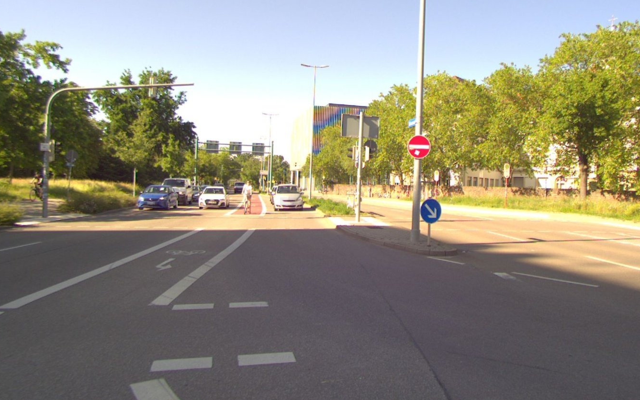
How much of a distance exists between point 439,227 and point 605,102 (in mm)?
24107

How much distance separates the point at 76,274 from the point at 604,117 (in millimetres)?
35907

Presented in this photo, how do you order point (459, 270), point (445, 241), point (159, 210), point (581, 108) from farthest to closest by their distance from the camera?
point (581, 108)
point (159, 210)
point (445, 241)
point (459, 270)

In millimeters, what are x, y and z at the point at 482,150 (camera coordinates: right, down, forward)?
(18856, -5531, 55212)

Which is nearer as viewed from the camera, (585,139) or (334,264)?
(334,264)

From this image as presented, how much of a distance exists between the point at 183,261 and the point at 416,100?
2535 inches

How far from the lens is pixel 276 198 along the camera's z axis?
28661 millimetres

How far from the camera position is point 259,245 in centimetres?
1189

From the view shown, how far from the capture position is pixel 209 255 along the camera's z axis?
33.7 ft

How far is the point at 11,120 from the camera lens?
31.4m

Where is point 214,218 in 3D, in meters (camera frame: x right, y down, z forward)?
(-4.64, 0.79, 20.83)

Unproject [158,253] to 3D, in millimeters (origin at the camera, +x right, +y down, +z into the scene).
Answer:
(-3559, 1130, 10472)

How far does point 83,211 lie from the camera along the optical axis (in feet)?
75.5

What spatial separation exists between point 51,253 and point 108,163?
5754 cm

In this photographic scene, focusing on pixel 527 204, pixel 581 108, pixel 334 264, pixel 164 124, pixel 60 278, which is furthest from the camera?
pixel 164 124

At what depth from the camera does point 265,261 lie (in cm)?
954

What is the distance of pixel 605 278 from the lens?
311 inches

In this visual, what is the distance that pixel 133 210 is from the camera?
2623cm

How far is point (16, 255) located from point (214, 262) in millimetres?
4390

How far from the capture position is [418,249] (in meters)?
11.2

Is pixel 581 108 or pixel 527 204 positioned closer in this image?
pixel 581 108

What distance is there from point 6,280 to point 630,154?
53685 millimetres

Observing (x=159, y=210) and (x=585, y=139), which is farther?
(x=585, y=139)
